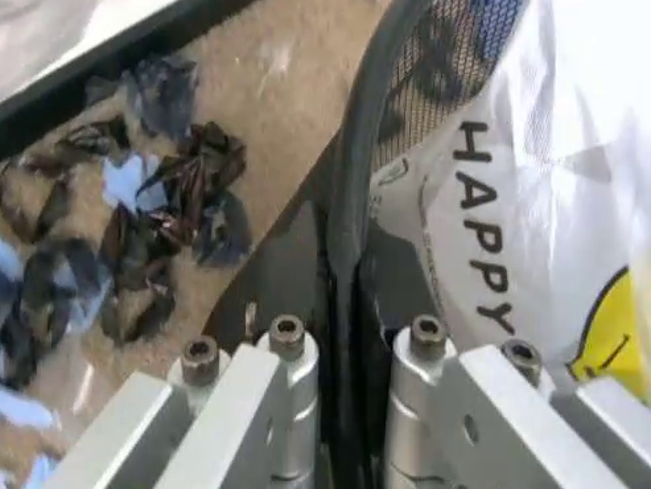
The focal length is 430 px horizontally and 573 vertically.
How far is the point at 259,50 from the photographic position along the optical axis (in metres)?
0.45

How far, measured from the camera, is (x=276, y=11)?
1.523 feet

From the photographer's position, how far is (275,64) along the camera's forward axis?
456 mm

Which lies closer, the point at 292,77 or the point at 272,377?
the point at 272,377

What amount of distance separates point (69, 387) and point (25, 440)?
0.04 metres

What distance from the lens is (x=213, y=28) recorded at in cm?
43.5

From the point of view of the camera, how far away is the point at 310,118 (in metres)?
0.46

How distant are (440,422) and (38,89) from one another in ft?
1.24

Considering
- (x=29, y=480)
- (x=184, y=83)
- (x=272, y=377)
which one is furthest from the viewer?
(x=184, y=83)

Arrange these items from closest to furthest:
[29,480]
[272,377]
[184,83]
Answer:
[272,377], [29,480], [184,83]

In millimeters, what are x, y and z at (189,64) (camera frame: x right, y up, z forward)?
(-137, 136, 419)

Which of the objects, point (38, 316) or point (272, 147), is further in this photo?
point (272, 147)

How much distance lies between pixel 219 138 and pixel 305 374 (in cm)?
35.6

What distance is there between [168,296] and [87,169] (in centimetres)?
11.5

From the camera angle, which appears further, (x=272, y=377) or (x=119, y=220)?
(x=119, y=220)

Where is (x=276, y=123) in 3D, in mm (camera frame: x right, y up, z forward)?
(-52, 95, 445)

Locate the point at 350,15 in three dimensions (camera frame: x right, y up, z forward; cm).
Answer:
(2.9, 20.1, 49.9)

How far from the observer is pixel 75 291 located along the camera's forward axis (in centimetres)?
35.2

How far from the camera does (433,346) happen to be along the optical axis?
0.289 feet

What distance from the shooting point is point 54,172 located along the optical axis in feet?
1.20

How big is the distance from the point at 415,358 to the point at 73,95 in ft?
1.25

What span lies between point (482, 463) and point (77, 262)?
373 mm

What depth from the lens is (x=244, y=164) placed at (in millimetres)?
422
